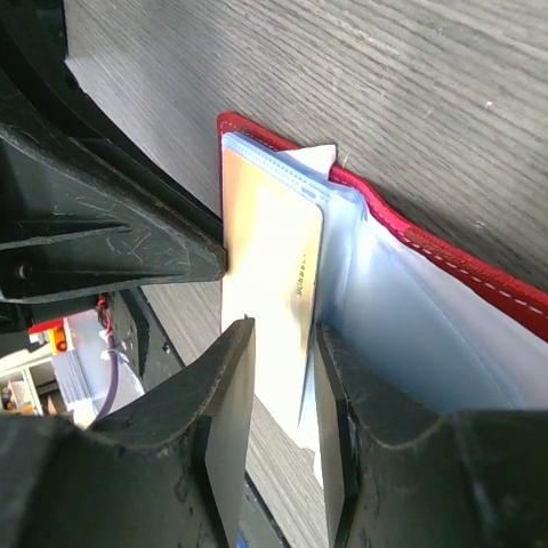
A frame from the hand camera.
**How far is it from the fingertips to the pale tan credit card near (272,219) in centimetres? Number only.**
3.4

